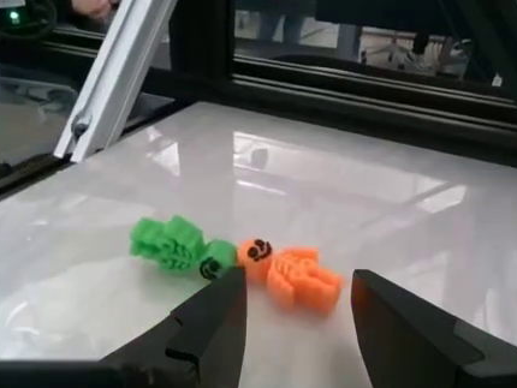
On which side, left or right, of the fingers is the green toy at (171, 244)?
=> left
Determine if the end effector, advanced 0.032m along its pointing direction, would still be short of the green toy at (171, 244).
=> no
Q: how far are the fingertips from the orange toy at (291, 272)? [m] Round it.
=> 0.01
